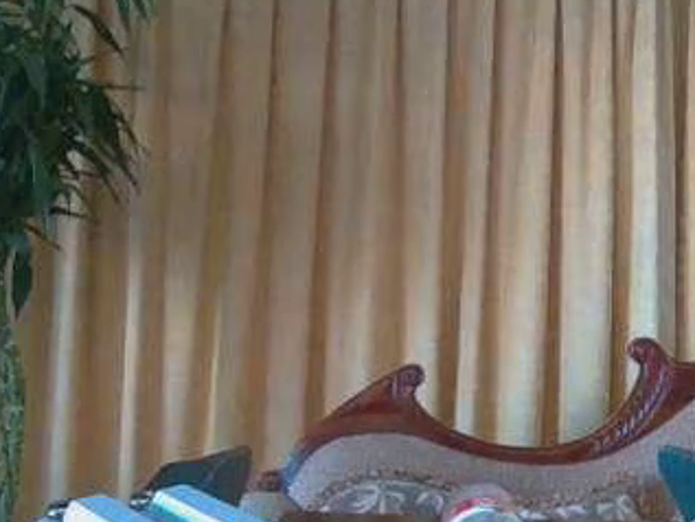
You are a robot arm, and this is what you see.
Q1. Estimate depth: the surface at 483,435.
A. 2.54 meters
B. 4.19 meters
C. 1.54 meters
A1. A

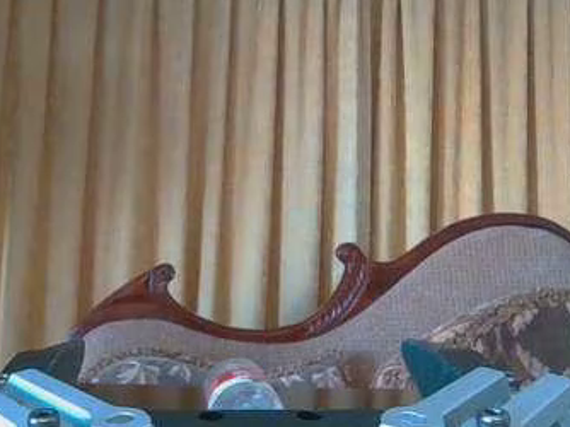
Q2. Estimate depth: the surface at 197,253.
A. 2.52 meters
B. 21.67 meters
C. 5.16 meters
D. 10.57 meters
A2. A

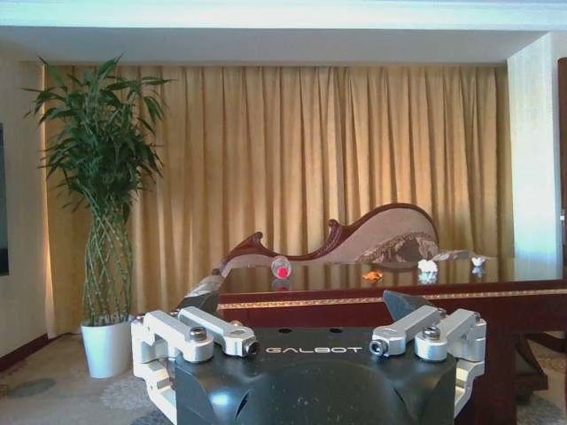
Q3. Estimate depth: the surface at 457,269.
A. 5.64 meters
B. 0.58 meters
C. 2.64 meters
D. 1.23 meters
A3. D

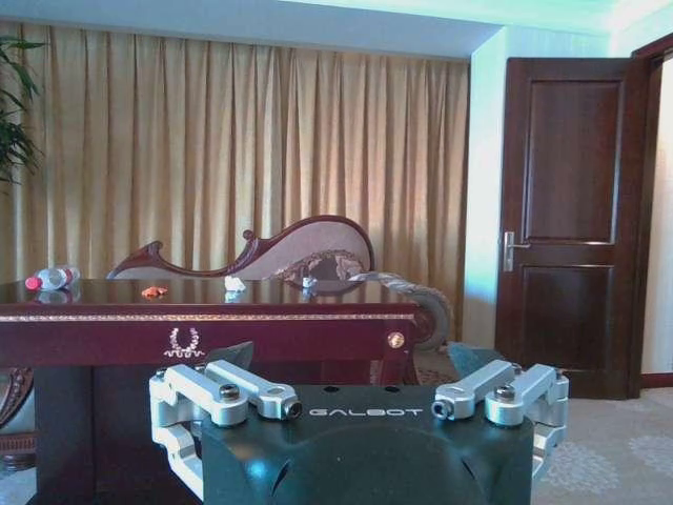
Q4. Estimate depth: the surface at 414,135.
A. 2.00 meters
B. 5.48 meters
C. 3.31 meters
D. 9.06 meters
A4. C

